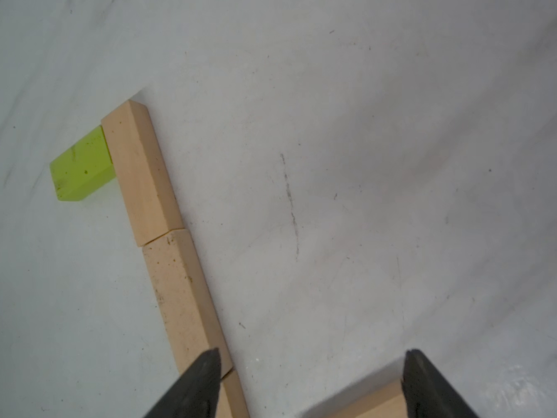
The side-to-side move that centers the gripper on the plain wooden block at (193, 327) is 0.07 meters left.
In the comparison of the wood block at (151, 206) and the lime-green block at (82, 168), the gripper's nearest is the wood block.
For the fingertips to be even with the plain wooden block at (193, 327), the arm must advance 0.06 meters.
